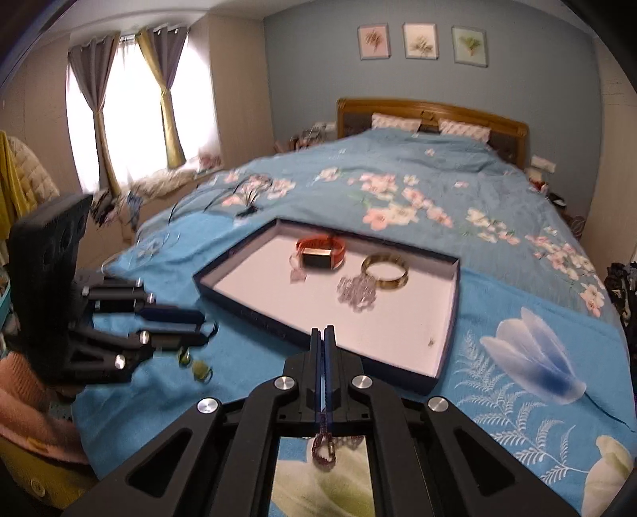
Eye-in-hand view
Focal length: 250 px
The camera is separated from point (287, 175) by 3.6 feet.
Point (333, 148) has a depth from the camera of 4.8 feet.
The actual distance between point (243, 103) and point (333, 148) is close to 5.1 feet.
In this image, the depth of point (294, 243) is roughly 1.3 feet.
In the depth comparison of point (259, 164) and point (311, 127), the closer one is point (259, 164).
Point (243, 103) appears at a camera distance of 6.9 feet.
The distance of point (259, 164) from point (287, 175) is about 0.9 feet.
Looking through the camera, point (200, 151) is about 7.5 feet away.
